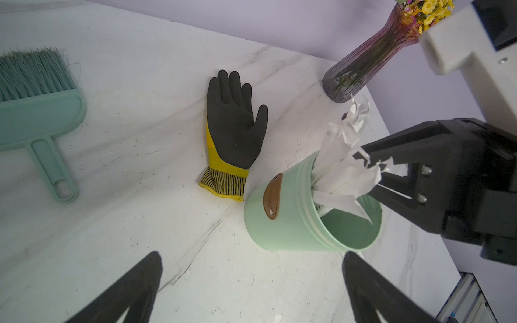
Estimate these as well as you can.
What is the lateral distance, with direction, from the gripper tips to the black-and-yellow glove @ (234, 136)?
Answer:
Best guess: 4 centimeters left.
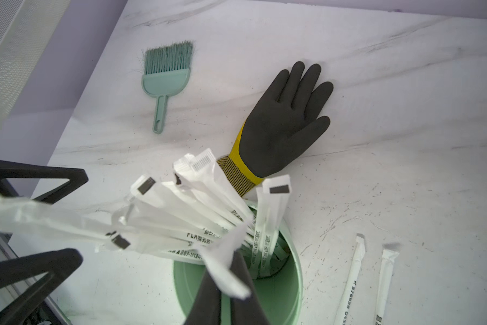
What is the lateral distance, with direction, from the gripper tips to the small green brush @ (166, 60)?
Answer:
Best guess: 13 centimeters left.
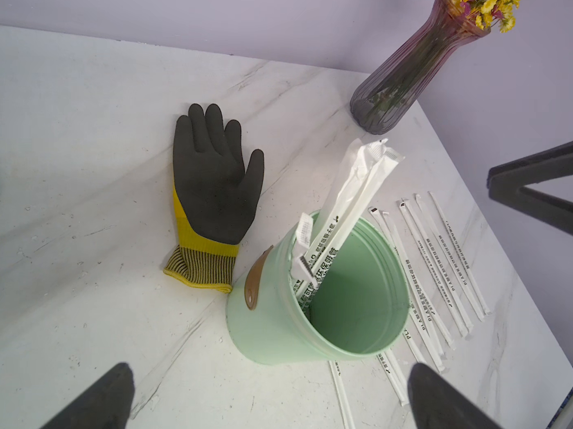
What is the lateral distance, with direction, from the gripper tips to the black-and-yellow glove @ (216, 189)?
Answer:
Best guess: 7 centimeters left.
